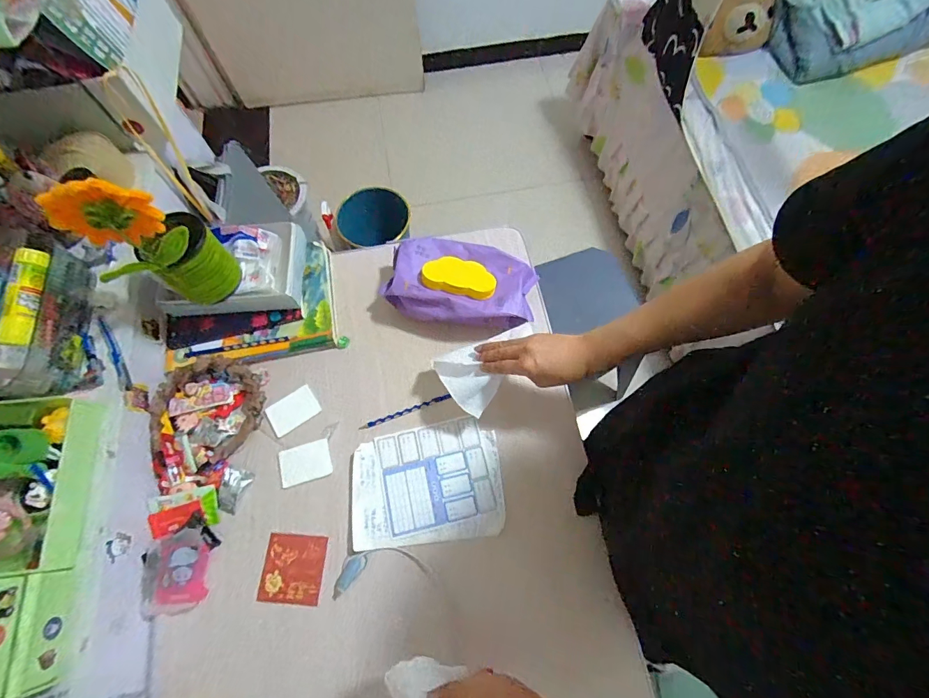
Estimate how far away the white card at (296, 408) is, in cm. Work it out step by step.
Opposite edges: (270, 425), (316, 397)
Actual span: about 8.0 cm
Span in the image = sqrt((316 - 270)^2 + (425 - 397)^2) = 54 px
Focal length: about 410 px
Distance from the camera = focal length * actual span / span in the image = 410 * 8.0 / 54 = 60.7 cm
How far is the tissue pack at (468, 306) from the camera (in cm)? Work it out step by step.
Opposite edges: (392, 270), (537, 283)
Actual span: about 22.9 cm
Span in the image = sqrt((537 - 392)^2 + (283 - 270)^2) = 146 px
Distance from the camera = focal length * actual span / span in the image = 410 * 22.9 / 146 = 64.3 cm
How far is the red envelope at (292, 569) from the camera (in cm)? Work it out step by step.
Opposite edges: (298, 534), (287, 604)
Actual span: about 9.3 cm
Span in the image = sqrt((298 - 287)^2 + (604 - 534)^2) = 71 px
Distance from the camera = focal length * actual span / span in the image = 410 * 9.3 / 71 = 53.7 cm
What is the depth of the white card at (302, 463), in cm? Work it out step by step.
Opposite edges: (279, 471), (330, 456)
Actual span: about 7.6 cm
Span in the image = sqrt((330 - 279)^2 + (471 - 456)^2) = 53 px
Distance from the camera = focal length * actual span / span in the image = 410 * 7.6 / 53 = 58.8 cm
